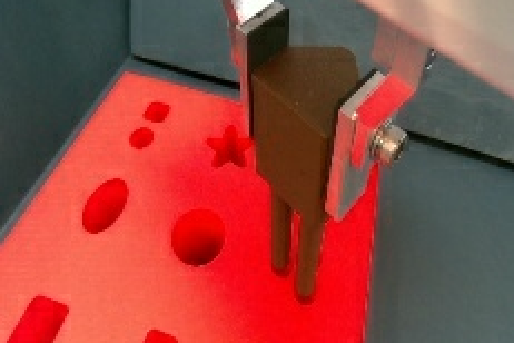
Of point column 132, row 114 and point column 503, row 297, point column 503, row 297 is lower.
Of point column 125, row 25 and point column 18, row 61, point column 125, row 25 is lower.
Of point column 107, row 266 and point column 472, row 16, point column 472, row 16 is higher.
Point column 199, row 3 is 0.042 metres above the table.
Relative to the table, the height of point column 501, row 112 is 0.037 metres.
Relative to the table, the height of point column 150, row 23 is 0.023 metres.
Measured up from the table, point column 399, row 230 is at 0.000 metres.
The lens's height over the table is 0.234 metres.
